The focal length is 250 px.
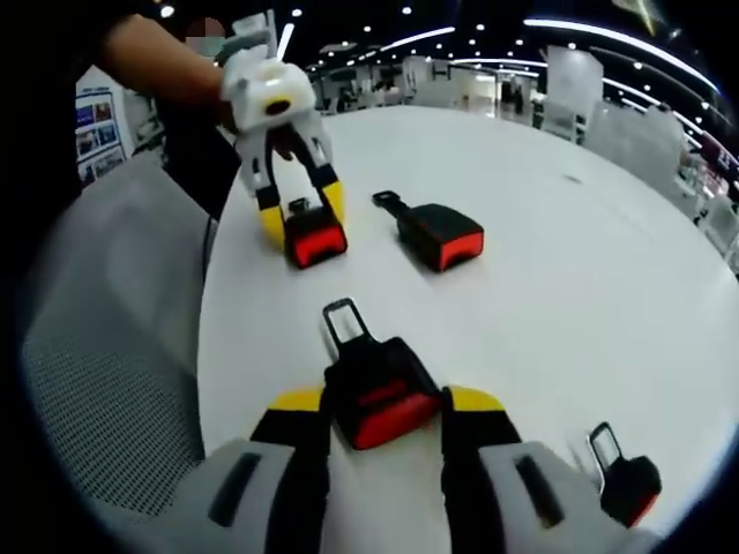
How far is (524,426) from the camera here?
10.1 cm

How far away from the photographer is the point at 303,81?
14.3 centimetres

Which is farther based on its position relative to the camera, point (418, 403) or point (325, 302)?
point (325, 302)

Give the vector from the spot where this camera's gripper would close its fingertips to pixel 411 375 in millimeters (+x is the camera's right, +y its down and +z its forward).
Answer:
(12, -18, -16)

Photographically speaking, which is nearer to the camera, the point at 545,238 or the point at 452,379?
the point at 452,379

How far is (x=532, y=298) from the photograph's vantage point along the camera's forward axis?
162 mm

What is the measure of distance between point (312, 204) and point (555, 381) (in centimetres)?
32.5

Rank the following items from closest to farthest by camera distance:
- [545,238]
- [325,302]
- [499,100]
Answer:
[325,302] < [545,238] < [499,100]

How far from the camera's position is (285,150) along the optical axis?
0.779 ft

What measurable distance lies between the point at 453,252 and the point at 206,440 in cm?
22.5

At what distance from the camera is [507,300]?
0.539ft

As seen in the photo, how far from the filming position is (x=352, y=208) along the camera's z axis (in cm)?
28.4

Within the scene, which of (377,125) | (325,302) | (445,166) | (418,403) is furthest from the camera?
(377,125)

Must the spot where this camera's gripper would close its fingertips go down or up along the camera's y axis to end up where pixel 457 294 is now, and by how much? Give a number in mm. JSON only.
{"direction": "up", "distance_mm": 53}

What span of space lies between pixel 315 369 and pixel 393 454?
0.231 feet

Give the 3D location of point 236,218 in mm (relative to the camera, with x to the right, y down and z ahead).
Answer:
(-218, -99, 322)

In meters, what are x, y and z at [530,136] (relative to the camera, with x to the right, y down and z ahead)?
(0.529, -0.507, 0.607)

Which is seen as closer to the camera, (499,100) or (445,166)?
(445,166)

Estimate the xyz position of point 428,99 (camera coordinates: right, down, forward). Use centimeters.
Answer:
(34.5, -123.3, 127.3)

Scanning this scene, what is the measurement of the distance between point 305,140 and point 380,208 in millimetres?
117

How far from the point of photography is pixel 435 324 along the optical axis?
158mm

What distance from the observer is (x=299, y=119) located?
195 millimetres

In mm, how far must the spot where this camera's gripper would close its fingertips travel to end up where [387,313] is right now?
60

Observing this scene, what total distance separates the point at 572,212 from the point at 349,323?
32.5 centimetres

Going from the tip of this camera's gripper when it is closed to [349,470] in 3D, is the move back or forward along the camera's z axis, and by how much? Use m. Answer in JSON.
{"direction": "back", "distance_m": 0.027}

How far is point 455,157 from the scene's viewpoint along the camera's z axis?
0.41 metres

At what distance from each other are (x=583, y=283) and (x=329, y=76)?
6176mm
